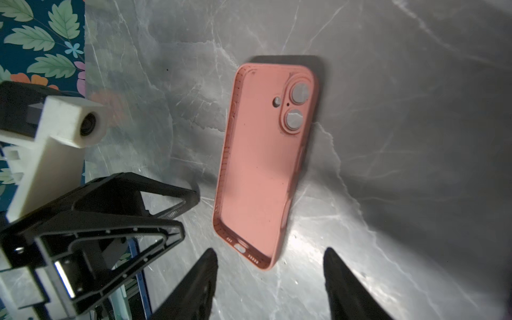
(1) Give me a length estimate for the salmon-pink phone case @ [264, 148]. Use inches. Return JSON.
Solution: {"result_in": 6.0}
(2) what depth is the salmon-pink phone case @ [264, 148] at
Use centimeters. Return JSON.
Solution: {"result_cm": 14.5}
